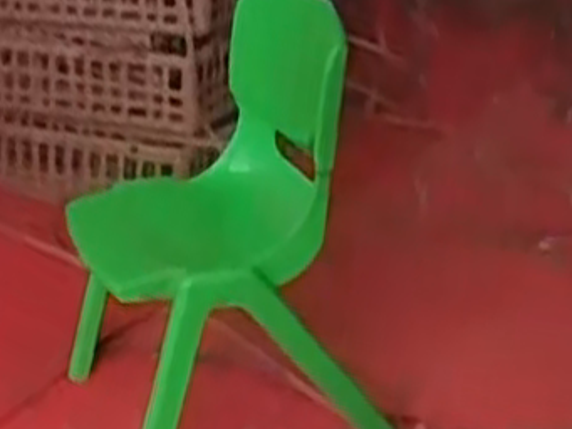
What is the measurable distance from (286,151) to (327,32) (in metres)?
0.183

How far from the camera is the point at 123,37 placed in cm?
211.6

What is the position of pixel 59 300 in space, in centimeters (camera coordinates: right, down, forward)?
(-32.4, 12.3, 175.8)

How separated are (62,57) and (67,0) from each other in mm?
97

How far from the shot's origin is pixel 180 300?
1.381 metres

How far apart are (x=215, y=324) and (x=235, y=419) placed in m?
0.179

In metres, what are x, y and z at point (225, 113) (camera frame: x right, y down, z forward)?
(-0.101, -0.169, 2.084)

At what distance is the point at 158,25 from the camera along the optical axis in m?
2.091

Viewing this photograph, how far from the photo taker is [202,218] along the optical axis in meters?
1.600

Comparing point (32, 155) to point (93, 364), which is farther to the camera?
point (32, 155)

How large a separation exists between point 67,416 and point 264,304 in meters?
0.328

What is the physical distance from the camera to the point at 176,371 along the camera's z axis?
139.3 centimetres

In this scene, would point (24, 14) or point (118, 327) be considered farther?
point (24, 14)

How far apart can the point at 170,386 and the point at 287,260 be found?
0.658 ft

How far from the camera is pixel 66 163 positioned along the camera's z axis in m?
2.174

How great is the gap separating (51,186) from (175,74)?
0.300m

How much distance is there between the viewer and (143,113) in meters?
2.126

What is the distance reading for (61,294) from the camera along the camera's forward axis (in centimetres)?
177.9

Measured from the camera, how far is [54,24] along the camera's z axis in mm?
2142

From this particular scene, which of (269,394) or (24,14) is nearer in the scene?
(269,394)

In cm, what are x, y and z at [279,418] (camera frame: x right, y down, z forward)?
(-0.9, 27.0, 163.6)
